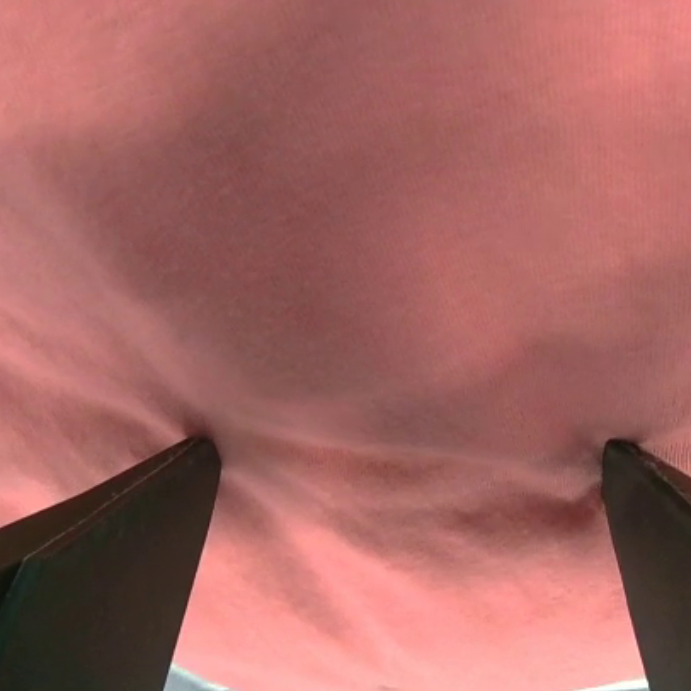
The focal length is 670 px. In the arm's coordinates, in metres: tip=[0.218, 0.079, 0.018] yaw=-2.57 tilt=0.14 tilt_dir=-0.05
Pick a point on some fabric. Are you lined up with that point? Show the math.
Fabric: at (404, 213)
Spot straight below the gripper: (406, 448)
Error right in the image ≈ 0.000 m
Error up in the image ≈ 0.056 m
Image right, in the arm's axes = (cos(yaw), sin(yaw)) = (cos(-2.57), sin(-2.57)) = (-0.841, -0.541)
Image up, in the arm's axes = (-sin(yaw), cos(yaw)) = (0.541, -0.841)
Move = error right · image right + error up · image up = 0.000 · (-0.841, -0.541) + 0.056 · (0.541, -0.841) = (0.030, -0.047) m
Goal = tip + move = (0.218, 0.079) + (0.030, -0.047) = (0.248, 0.032) m
Distance to move = √(0.030² + (-0.047)²) = 0.056 m
Lined up (within 0.02 m)? 0.056 ≥ 0.02, so no
